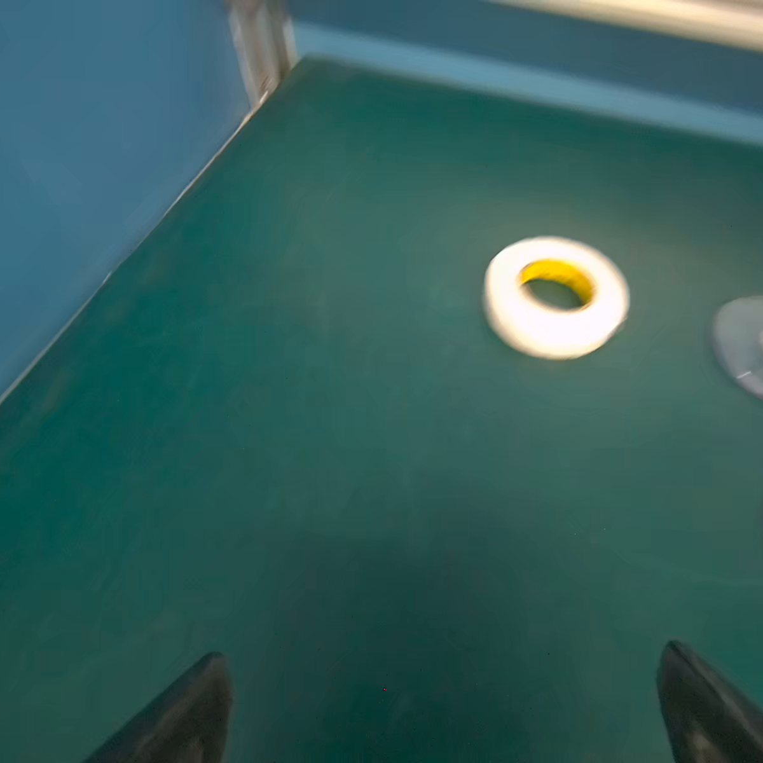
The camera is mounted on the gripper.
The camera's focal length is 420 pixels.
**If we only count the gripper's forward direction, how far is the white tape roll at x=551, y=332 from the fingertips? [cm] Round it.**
around 15 cm

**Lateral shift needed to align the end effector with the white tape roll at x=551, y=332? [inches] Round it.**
right by 2 in

